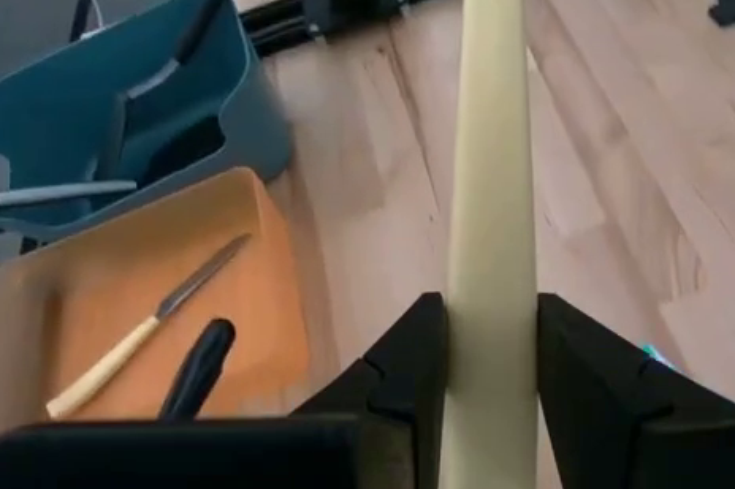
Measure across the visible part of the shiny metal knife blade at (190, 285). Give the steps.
True size ≈ 10.9 cm
Edges: (155, 317), (247, 234)
Size in the image = √((247 − 155)² + (317 − 234)²) = 124 px
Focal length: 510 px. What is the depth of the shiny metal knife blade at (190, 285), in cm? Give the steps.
Depth = focal length × true size ÷ size in the image = 510 × 10.9 ÷ 124 = 44.8 cm
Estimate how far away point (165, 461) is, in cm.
3.5
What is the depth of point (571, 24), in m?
0.542
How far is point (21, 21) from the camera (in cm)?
249.1
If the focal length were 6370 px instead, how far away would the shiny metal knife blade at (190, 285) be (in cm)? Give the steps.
Depth = focal length × true size ÷ size in the image = 6370 × 10.9 ÷ 124 = 559.9 cm
